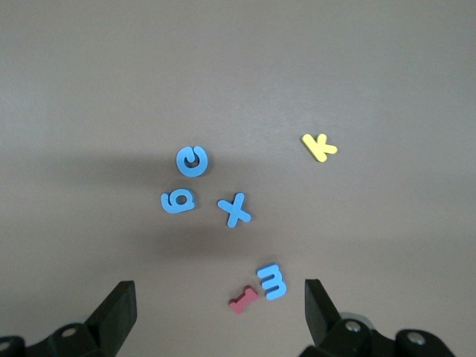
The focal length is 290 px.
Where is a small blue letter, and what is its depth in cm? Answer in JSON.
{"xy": [189, 155], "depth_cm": 29.1}
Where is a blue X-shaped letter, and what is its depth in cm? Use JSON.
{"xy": [233, 208], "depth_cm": 29.9}
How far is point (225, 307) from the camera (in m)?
0.318
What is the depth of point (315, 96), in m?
0.292
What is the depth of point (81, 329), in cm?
10.6
